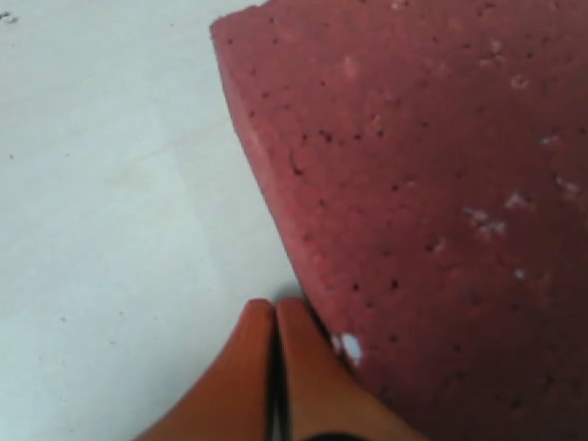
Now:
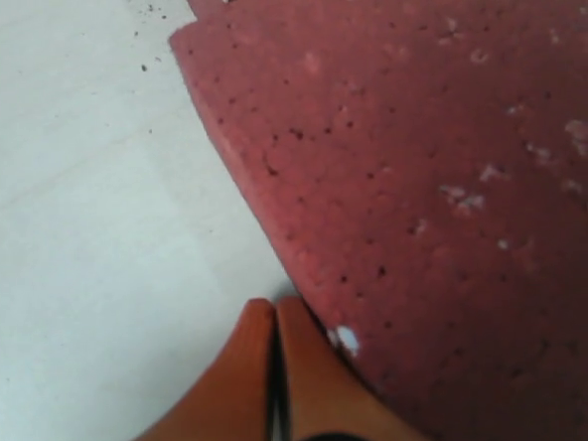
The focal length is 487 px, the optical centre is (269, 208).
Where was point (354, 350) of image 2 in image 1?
moved
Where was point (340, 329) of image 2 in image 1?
moved
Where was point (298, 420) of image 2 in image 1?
on the gripper
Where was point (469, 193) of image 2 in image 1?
moved
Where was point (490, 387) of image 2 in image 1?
moved
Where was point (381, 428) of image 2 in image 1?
on the gripper
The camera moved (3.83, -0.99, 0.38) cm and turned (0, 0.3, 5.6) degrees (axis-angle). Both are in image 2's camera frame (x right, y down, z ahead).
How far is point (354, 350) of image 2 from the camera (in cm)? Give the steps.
In image 1: it moved, so can't triangulate
Depth by eye ≈ 8.8 cm
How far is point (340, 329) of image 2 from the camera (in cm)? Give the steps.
In image 1: it moved, so can't triangulate
Depth by eye ≈ 8.9 cm
